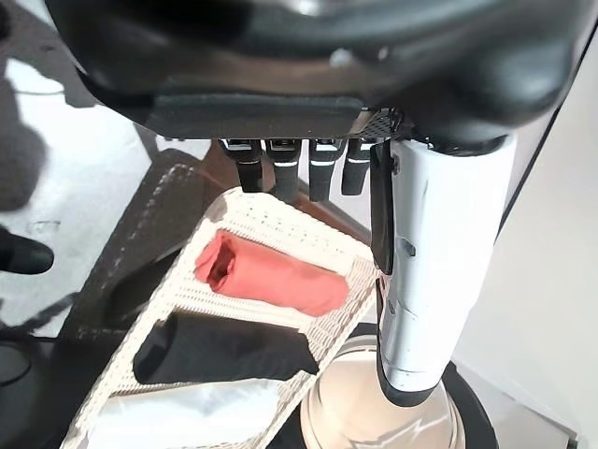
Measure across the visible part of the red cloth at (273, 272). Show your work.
Physical size ≈ 6.3 cm
Opposite edges: (263, 300), (281, 252)
Size in pixels = √((281 − 263)² + (300 − 252)²) = 51 px
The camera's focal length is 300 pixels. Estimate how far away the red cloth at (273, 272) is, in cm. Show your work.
Distance from the camera = focal length × physical size ÷ size in pixels = 300 × 6.3 ÷ 51 = 37.1 cm
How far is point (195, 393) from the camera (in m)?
0.430
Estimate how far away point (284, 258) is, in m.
0.392
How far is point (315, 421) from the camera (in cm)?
55.1
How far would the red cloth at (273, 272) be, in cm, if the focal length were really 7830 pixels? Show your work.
Distance from the camera = focal length × physical size ÷ size in pixels = 7830 × 6.3 ÷ 51 = 967.2 cm
